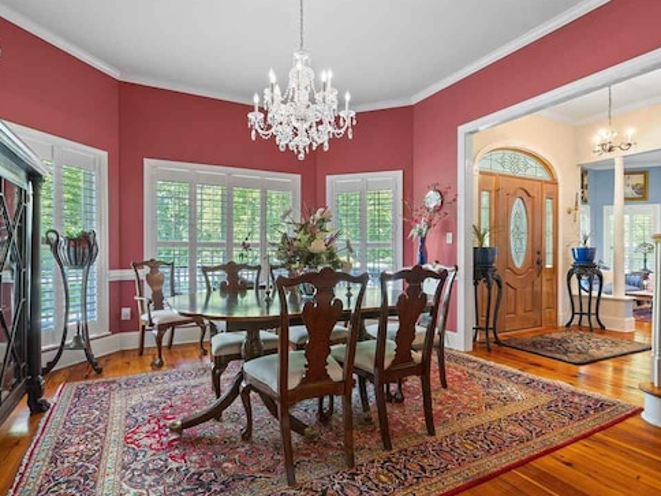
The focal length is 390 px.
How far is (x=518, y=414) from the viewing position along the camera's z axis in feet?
8.33

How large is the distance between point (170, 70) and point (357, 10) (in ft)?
6.92

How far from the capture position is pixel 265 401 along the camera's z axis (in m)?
2.10

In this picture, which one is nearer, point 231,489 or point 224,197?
point 231,489

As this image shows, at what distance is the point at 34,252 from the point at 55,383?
1246 millimetres

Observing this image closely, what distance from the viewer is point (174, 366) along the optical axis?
347cm

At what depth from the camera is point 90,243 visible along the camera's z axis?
11.0 feet

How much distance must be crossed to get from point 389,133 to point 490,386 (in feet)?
10.7

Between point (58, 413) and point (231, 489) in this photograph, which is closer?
point (231, 489)

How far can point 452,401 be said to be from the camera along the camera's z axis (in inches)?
109

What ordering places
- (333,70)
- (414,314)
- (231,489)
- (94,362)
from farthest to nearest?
(333,70)
(94,362)
(414,314)
(231,489)

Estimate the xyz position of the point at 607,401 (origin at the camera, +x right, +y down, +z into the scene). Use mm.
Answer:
(1910, 1062, 2789)

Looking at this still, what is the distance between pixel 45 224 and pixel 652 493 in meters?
4.41

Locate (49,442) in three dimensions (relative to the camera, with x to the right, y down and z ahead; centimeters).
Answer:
(-155, 107, 208)

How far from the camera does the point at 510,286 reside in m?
5.08

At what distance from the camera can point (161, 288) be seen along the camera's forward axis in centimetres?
394

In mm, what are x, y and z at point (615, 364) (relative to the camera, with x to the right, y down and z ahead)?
(2610, 1069, 3707)

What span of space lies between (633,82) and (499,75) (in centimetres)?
198

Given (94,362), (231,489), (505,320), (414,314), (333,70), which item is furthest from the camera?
(505,320)

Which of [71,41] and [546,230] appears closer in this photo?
[71,41]

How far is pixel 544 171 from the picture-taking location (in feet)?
18.1

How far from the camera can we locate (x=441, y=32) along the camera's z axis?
343 cm

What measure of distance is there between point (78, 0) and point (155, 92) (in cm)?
141
